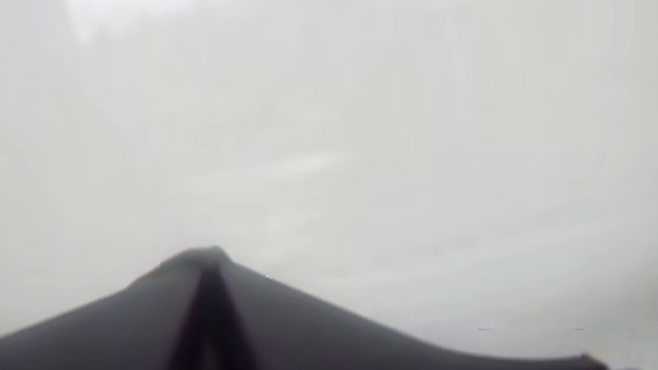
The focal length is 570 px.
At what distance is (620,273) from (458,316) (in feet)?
0.805

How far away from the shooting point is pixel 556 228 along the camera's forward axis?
2.322 feet

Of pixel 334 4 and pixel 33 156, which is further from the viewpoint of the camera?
pixel 33 156

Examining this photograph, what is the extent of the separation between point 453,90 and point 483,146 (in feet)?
0.260

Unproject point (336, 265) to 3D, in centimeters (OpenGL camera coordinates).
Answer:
(1.1, -10.3, -73.0)

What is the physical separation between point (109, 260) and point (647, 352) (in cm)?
82.8

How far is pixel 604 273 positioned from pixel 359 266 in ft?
1.158

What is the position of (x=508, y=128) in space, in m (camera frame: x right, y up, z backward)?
(0.218, 0.064, -0.660)

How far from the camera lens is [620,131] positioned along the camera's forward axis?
2.162 ft

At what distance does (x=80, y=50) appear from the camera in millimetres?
628

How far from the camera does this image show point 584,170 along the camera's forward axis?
2.227 ft

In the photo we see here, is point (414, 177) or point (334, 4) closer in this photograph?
point (334, 4)

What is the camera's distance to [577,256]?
72.2 cm

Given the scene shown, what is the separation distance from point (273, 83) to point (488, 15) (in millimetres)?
261

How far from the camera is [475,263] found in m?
0.727

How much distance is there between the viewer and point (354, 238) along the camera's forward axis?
71.5 centimetres

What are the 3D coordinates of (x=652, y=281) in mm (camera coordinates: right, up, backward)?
(484, -150, -735)

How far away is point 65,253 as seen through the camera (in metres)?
0.733

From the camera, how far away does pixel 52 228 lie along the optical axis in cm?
72.0

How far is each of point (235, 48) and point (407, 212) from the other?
0.940 feet
